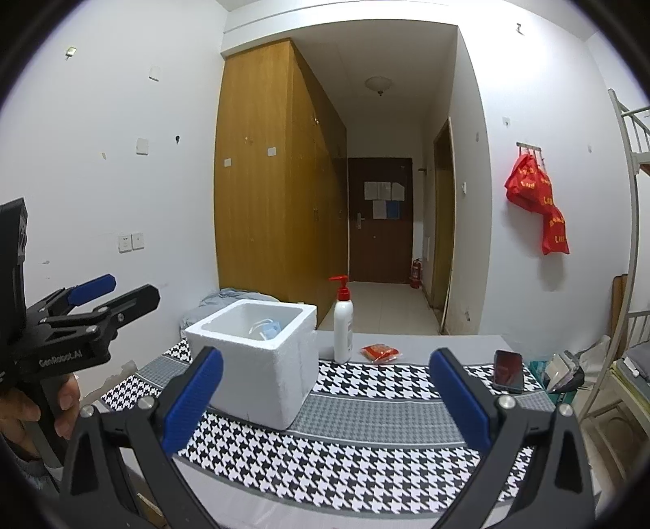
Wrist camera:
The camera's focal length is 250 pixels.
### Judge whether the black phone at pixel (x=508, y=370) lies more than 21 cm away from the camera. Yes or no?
yes

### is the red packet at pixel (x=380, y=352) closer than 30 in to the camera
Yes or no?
yes

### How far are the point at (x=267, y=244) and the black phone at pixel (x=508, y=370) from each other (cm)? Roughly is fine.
152

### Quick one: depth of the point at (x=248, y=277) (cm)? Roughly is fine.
174

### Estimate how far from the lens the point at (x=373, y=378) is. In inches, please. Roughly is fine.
19

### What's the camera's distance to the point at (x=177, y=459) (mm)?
251

